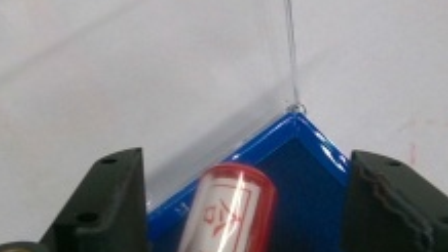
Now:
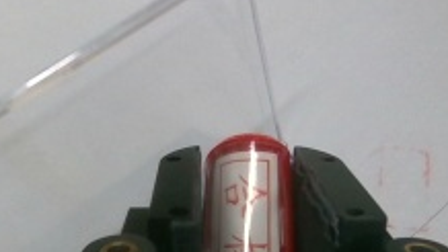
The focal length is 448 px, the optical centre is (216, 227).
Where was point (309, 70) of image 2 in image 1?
[326, 32]
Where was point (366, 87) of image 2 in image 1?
[393, 52]
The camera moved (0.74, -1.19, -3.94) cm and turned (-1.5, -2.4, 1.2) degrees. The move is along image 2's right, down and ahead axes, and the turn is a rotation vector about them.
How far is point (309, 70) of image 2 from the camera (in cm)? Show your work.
Match in image 1: (326, 32)
Lens distortion: small
Corrected for the turn = (326, 32) rotated by (1.5, 2.4, -1.2) degrees = (343, 13)
Shift in y = 13 - 70 = -57 px
Pixels from centre = 13 - 227 = -214 px
Depth = (focal length × move down - pixels from centre × move ahead) / shift = (448 × (-1.19) - (-214) × (-3.94)) / (-57) = (-533.12 - 843.16) / (-57) = -1376.28 / (-57) = 24.1 cm
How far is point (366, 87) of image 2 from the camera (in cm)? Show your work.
Match in image 1: (393, 52)
Lens distortion: small
Corrected for the turn = (393, 52) rotated by (1.5, 2.4, -1.2) degrees = (413, 31)
Shift in y = 31 - 87 = -56 px
Pixels from centre = 31 - 227 = -196 px
Depth = (focal length × move down - pixels from centre × move ahead) / shift = (448 × (-1.19) - (-196) × (-3.94)) / (-56) = (-533.12 - 772.24) / (-56) = -1305.36 / (-56) = 23.3 cm
